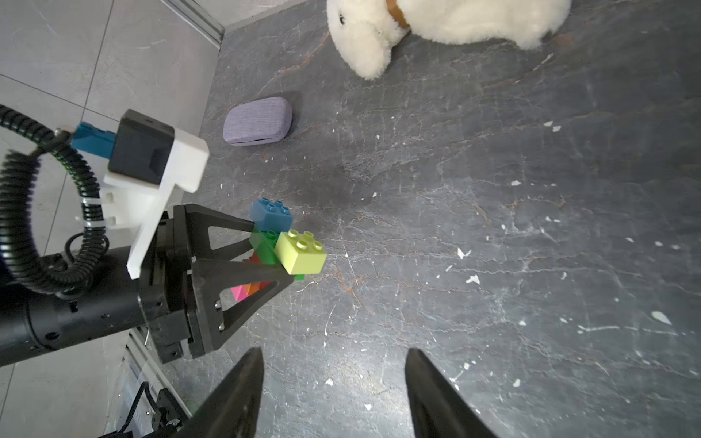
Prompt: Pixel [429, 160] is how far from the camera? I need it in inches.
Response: 10.6 in

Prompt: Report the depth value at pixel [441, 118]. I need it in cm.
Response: 26.9 cm

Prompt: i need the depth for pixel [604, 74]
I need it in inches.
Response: 7.9 in

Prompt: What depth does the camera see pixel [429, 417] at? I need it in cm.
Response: 7.3 cm

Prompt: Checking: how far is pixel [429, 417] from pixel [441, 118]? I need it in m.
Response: 0.266 m

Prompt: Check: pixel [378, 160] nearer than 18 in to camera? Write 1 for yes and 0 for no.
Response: 1

